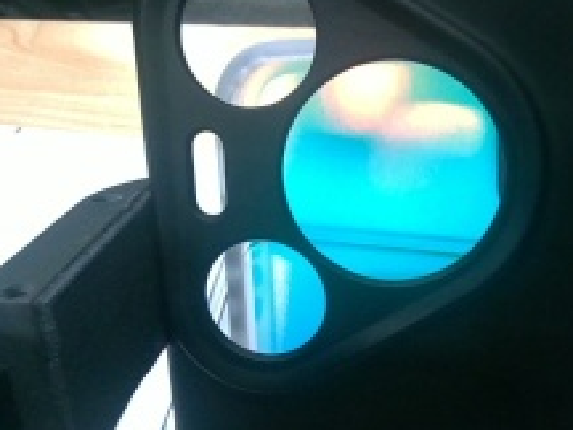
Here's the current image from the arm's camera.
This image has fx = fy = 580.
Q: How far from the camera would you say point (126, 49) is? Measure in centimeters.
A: 33.6
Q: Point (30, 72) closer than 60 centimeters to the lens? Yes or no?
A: yes
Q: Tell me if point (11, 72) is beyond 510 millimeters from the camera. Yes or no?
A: no
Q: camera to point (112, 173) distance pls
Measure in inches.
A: 9.8
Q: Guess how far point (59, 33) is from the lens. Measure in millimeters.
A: 361
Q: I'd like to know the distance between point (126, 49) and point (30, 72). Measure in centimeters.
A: 5.6
